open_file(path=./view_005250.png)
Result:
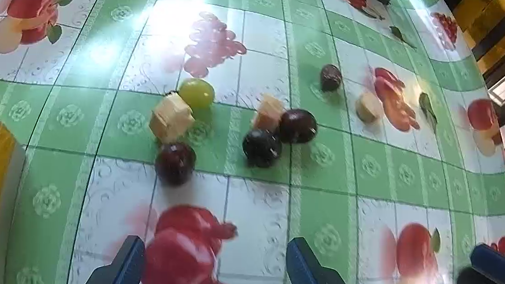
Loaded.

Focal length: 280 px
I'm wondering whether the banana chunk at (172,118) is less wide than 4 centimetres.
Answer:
Yes.
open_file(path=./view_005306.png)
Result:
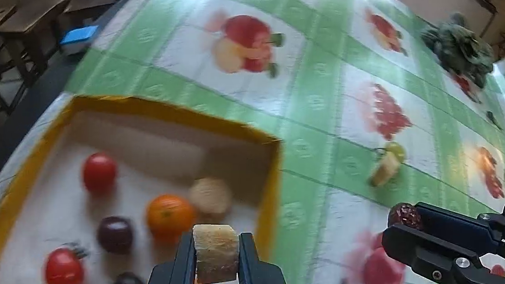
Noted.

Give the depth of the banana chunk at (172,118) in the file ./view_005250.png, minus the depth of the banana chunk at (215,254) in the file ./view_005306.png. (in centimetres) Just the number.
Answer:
6.5
